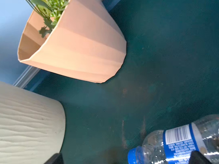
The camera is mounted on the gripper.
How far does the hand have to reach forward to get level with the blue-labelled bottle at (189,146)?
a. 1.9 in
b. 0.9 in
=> a.
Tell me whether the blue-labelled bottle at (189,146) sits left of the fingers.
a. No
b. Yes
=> a.
